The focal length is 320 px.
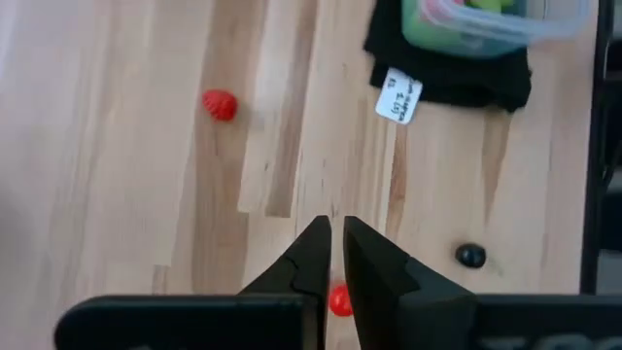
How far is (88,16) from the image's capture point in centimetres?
24.1

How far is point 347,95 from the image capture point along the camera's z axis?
0.939 feet

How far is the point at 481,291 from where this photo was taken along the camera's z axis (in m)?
0.31

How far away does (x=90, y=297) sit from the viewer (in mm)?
235

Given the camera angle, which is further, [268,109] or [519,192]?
[519,192]

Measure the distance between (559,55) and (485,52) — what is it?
0.435ft

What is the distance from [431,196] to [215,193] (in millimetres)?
200

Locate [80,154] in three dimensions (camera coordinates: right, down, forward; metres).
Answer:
(-0.177, -0.018, 0.237)

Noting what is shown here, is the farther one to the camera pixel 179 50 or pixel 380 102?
pixel 380 102

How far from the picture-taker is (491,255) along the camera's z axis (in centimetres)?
31.6

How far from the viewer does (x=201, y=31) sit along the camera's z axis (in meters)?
0.26

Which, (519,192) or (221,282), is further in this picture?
(519,192)

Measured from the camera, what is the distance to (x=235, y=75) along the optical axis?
0.27 meters

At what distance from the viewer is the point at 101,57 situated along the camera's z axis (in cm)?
24.2

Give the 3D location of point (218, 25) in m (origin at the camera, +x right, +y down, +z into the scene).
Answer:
(-0.080, -0.128, 0.262)

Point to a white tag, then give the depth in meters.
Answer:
[398, 97], 0.291 meters

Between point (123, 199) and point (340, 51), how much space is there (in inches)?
8.71

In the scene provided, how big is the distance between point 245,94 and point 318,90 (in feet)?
0.21
